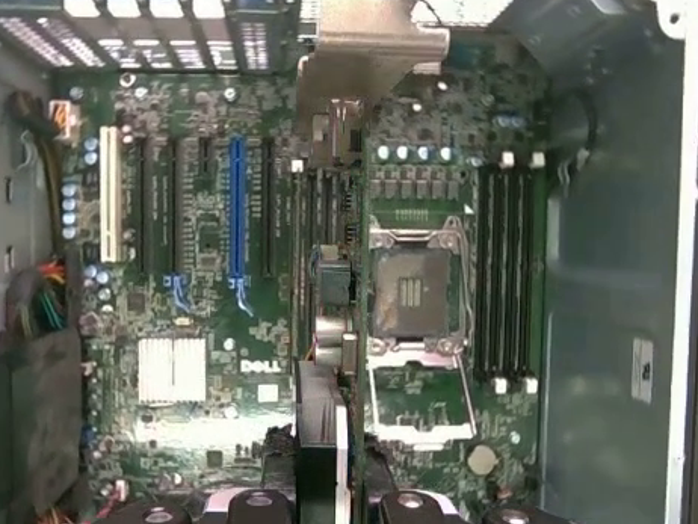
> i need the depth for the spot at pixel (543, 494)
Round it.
About 41 centimeters from the camera.
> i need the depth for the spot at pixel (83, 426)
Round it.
About 38 centimeters from the camera.
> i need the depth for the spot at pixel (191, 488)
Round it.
About 39 centimeters from the camera.
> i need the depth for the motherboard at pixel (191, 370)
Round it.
About 38 centimeters from the camera.
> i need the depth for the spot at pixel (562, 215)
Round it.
About 40 centimeters from the camera.
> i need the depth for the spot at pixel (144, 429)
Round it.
About 39 centimeters from the camera.
